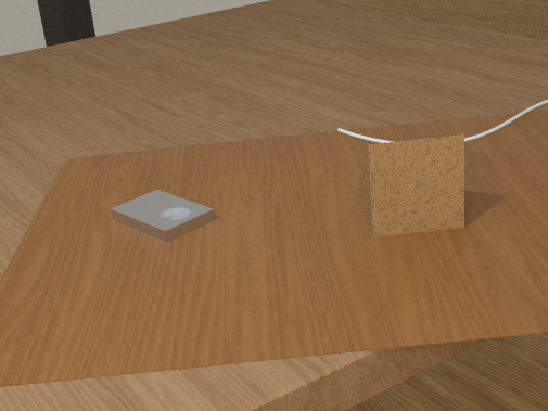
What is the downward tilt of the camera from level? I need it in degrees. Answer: 24
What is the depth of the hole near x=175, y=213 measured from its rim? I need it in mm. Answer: 5
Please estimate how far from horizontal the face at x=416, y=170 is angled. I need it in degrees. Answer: 90
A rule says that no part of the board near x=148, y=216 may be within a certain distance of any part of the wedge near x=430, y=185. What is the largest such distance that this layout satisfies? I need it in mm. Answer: 100
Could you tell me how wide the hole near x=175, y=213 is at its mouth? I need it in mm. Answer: 20
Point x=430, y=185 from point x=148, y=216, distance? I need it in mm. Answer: 188
